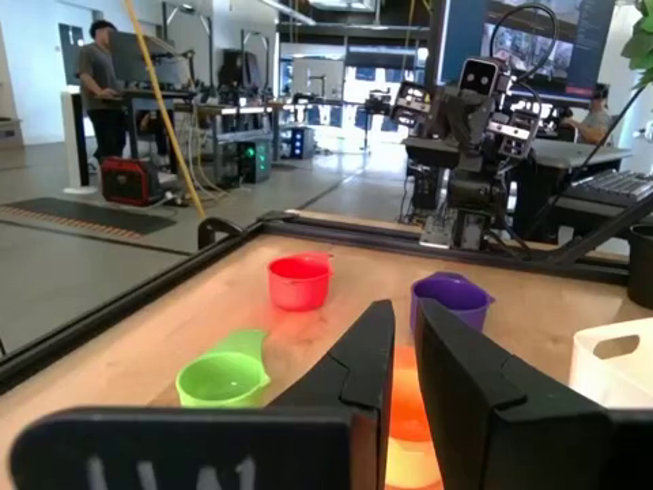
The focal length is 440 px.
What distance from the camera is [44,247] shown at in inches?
122.07

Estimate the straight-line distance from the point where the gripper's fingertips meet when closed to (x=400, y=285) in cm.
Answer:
51.9

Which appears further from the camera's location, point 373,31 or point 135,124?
point 373,31

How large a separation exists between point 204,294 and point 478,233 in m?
0.435

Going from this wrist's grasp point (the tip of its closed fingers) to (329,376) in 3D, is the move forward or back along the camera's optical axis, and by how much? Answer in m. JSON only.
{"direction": "back", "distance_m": 0.041}

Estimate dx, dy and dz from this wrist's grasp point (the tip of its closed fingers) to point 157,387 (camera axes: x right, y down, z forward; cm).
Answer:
(-16.5, 10.3, 28.4)

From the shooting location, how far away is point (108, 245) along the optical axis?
10.419 ft

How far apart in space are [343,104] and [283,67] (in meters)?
0.829

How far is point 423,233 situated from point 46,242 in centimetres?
319.4

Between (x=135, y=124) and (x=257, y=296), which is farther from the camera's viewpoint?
(x=135, y=124)

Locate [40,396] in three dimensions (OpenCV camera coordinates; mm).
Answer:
(-233, 124, 376)

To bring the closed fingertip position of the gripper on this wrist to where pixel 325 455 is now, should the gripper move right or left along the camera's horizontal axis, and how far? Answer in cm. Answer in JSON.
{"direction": "left", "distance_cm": 1.9}

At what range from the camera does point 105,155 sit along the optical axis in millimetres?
4263

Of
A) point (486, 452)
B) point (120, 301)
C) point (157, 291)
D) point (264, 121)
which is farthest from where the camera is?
point (264, 121)

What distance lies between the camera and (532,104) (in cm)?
54.6

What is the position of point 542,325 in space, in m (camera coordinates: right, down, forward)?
(0.263, 0.099, 0.515)

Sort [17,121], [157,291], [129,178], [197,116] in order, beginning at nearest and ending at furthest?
[157,291], [129,178], [197,116], [17,121]

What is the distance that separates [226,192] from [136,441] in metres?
4.447

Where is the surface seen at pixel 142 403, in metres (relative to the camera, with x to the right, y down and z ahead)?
(-0.150, 0.130, 0.370)

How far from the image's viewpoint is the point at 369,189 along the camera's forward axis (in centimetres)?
437.2

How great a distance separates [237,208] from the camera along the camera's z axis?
3785 mm

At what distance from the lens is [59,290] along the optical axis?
2.496 metres

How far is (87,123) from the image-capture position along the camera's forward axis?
4.434 metres

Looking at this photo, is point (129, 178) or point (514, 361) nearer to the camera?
point (514, 361)

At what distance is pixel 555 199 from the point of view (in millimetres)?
911

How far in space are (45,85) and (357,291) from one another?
6.280m

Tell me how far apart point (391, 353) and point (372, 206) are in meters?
3.744
